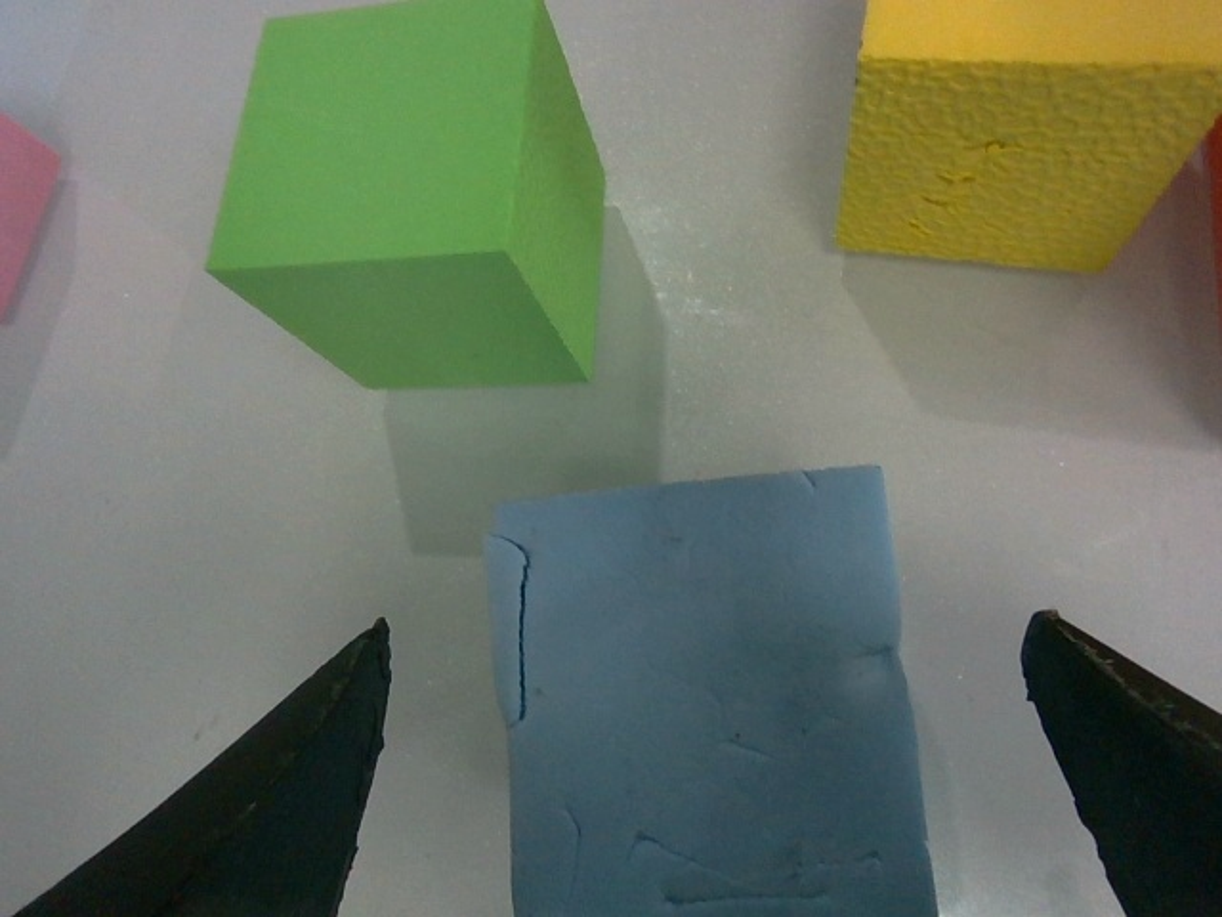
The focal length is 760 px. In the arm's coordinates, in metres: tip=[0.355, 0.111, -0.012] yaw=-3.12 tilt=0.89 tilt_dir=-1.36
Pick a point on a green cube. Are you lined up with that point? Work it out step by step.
Green cube: pixel (411, 191)
Going straight down, the gripper lands at: (678, 645)
Offset right in the image ≈ -0.047 m
Offset up in the image ≈ 0.082 m
Image right, in the arm's axes = (cos(yaw), sin(yaw)) = (cos(-3.12), sin(-3.12)) = (-1.000, -0.022)
Image up, in the arm's axes = (-sin(yaw), cos(yaw)) = (0.022, -1.000)
Move = offset right × image right + offset up × image up = -0.047 × (-1.000, -0.022) + 0.082 × (0.022, -1.000) = (0.049, -0.081) m
Target = tip + move = (0.355, 0.111) + (0.049, -0.081) = (0.404, 0.030) m
Length of the move = √(0.049² + (-0.081)²) = 0.095 m
Lined up (within 0.02 m)? 0.095 ≥ 0.02, so no
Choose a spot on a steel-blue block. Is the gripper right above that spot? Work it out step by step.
Steel-blue block: pixel (707, 690)
Going straight down, the gripper lands at: (678, 645)
Offset right in the image ≈ 0.004 m
Offset up in the image ≈ -0.006 m
Image right, in the arm's axes = (cos(yaw), sin(yaw)) = (cos(-3.12), sin(-3.12)) = (-1.000, -0.022)
Image up, in the arm's axes = (-sin(yaw), cos(yaw)) = (0.022, -1.000)
Move = offset right × image right + offset up × image up = 0.004 × (-1.000, -0.022) + (-0.006) × (0.022, -1.000) = (-0.004, 0.006) m
Target = tip + move = (0.355, 0.111) + (-0.004, 0.006) = (0.351, 0.117) m
Length of the move = √((-0.004)² + 0.006²) = 0.007 m
Lined up (within 0.02 m)? 0.007 < 0.02, so yes
